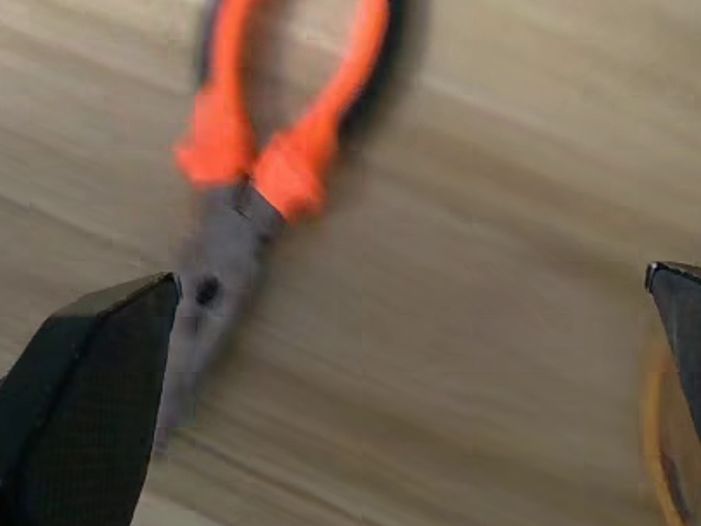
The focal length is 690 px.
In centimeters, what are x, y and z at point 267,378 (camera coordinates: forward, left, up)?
(19.6, 2.3, -3.3)

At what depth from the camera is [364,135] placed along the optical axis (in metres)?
0.210

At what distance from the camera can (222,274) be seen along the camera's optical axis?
0.637 feet

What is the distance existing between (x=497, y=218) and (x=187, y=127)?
0.325 ft

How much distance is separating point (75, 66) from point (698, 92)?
0.199 m

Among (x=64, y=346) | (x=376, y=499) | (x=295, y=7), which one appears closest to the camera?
(x=64, y=346)

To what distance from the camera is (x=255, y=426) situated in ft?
0.637

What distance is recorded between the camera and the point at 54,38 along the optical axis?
21.4 cm

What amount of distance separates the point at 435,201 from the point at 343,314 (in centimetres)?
4.4

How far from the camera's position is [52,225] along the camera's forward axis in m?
0.203

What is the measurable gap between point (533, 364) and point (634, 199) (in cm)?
6.1

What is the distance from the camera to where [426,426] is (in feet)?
0.640

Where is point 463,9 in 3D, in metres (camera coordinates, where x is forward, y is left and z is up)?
(0.220, -0.037, 0.083)

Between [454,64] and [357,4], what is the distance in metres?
0.038

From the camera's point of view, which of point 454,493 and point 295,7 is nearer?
point 454,493

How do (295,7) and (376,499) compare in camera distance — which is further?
(295,7)

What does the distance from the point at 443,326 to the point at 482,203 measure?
0.129ft

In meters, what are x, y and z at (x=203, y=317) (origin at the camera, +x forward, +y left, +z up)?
(0.193, 0.041, -0.015)

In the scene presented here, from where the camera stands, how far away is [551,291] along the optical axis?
203mm

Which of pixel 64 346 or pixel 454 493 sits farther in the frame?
pixel 454 493

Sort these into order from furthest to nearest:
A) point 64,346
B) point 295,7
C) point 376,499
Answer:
point 295,7
point 376,499
point 64,346

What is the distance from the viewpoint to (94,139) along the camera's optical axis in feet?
0.683

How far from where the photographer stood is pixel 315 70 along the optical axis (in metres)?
0.214
